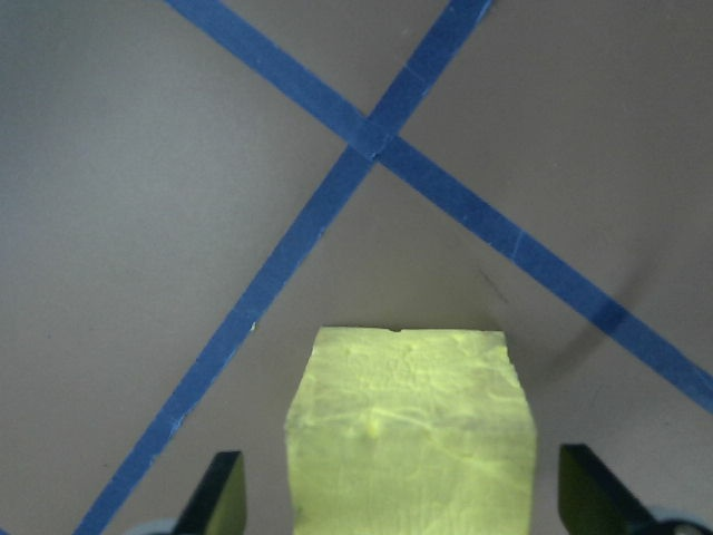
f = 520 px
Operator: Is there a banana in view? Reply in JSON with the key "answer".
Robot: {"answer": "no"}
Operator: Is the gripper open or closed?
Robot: Open
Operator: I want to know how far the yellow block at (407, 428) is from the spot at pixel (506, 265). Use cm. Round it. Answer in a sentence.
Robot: In the real scene, the yellow block at (407, 428) and the spot at pixel (506, 265) are separated by 7 cm, point to point.
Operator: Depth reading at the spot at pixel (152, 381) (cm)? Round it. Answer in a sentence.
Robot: The camera is separated from the spot at pixel (152, 381) by 19 cm.
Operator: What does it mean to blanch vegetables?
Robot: Boil briefly, then chill quickly
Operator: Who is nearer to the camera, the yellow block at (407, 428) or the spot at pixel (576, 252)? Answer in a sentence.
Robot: For the yellow block at (407, 428) versus the spot at pixel (576, 252), closer to the camera is the yellow block at (407, 428).
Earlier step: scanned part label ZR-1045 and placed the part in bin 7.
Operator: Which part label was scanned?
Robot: The scanned part label was ZR-1045.
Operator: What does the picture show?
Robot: A yellow-green, block-like object sits between two dark gripper fingers on a grey-brown surface marked with crossing strips of blue tape.
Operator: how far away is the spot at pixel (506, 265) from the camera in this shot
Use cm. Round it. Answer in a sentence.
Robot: In this image, the depth of the spot at pixel (506, 265) is roughly 16 cm.
